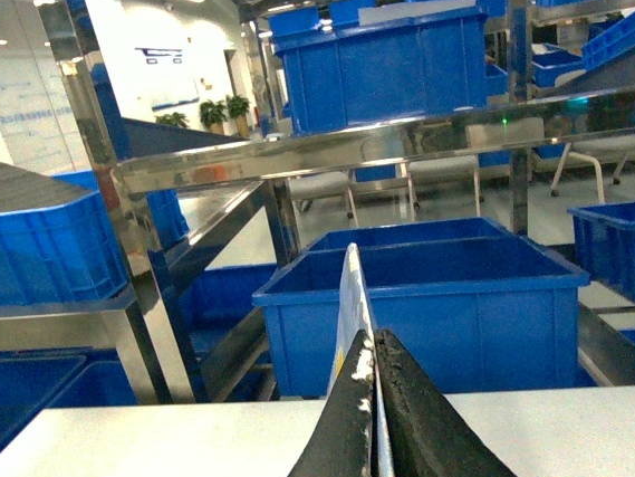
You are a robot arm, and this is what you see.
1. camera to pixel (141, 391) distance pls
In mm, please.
691 millimetres from the camera.
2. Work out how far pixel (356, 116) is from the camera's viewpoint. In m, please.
0.774 metres.
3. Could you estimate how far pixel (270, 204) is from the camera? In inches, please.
52.7 inches.
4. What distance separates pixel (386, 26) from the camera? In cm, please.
Roughly 71.9 centimetres from the viewpoint.
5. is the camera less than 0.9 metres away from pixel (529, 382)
Yes
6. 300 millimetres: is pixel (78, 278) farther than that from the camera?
Yes
